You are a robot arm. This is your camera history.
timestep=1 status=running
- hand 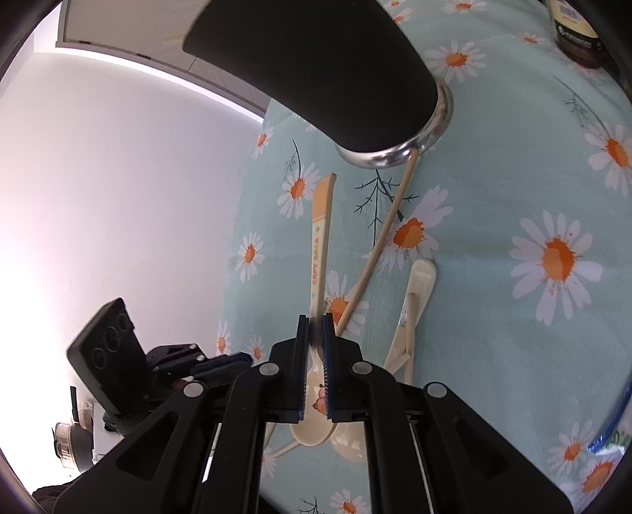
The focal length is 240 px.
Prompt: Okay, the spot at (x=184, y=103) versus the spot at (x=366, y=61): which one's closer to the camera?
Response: the spot at (x=366, y=61)

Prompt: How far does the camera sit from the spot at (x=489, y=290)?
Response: 10.8cm

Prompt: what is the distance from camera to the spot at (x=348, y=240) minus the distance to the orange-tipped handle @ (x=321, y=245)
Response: 6.3cm

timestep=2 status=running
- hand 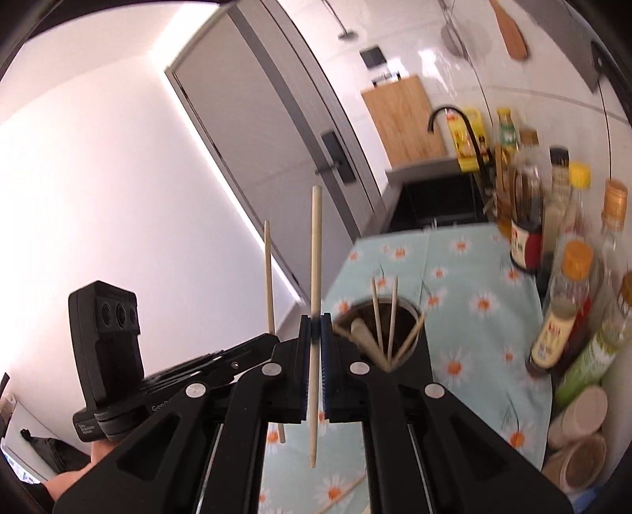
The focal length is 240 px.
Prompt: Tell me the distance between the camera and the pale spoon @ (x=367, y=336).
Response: 26.2cm

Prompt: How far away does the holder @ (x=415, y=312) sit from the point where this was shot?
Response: 22.5cm

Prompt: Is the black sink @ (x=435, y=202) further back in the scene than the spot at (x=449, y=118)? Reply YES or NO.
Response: YES

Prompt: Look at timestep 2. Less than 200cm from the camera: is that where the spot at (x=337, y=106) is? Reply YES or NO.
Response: YES

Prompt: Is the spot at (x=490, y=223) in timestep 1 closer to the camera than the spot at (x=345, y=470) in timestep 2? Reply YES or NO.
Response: YES

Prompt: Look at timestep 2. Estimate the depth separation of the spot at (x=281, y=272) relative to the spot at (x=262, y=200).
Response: 40.5cm

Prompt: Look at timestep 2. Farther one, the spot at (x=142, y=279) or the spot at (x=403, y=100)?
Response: the spot at (x=142, y=279)

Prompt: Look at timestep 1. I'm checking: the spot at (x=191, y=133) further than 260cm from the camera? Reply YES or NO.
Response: NO

